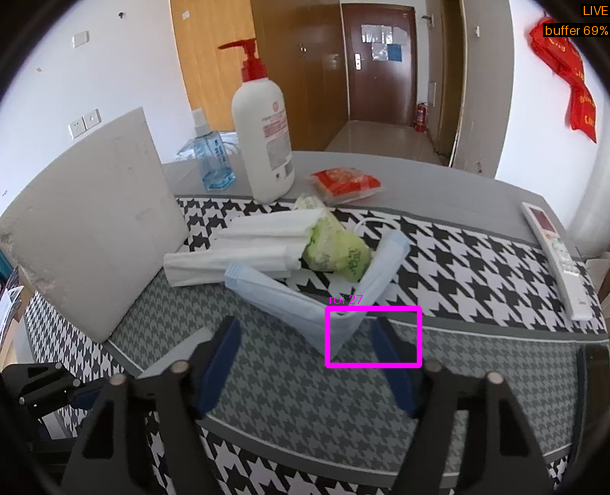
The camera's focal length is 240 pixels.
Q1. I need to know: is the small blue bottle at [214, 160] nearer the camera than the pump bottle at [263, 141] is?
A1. no

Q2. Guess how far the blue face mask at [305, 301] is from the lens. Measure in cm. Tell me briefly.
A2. Somewhere near 12.3 centimetres.

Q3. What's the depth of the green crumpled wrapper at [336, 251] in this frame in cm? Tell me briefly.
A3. It's roughly 17.0 centimetres from the lens.

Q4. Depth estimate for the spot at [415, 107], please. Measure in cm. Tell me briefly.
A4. Roughly 263.9 centimetres.

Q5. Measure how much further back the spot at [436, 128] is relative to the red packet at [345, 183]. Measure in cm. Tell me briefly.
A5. Approximately 182.9 centimetres.

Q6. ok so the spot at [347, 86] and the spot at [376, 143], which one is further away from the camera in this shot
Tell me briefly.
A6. the spot at [347, 86]

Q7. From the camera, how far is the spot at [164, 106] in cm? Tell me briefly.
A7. The spot at [164, 106] sits about 100.5 centimetres away.

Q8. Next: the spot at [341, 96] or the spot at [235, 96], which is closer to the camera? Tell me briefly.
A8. Closer: the spot at [235, 96]

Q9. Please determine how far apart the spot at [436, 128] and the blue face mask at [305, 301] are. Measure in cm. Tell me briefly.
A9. Roughly 290.4 centimetres in a straight line.

